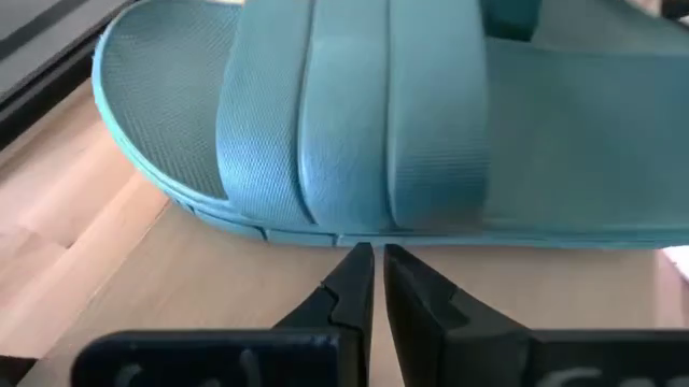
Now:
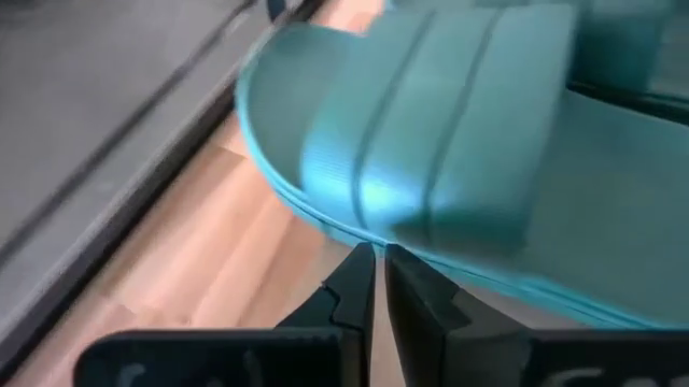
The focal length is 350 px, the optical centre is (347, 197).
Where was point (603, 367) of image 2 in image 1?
on the gripper
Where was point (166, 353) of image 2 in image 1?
on the gripper
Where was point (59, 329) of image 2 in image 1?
out of view
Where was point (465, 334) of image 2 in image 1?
on the gripper
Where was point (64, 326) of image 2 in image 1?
out of view
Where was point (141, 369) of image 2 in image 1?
on the gripper
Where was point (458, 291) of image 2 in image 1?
on the gripper
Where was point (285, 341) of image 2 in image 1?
on the gripper
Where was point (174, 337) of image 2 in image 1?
on the gripper
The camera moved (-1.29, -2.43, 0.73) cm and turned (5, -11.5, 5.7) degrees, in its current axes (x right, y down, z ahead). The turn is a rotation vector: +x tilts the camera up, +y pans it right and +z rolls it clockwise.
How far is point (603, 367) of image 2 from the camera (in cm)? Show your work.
In image 1: it moves with the camera, so can't triangulate
Depth by eye ≈ 3.6 cm
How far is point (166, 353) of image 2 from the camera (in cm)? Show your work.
In image 1: it moves with the camera, so can't triangulate
Depth by eye ≈ 3.5 cm
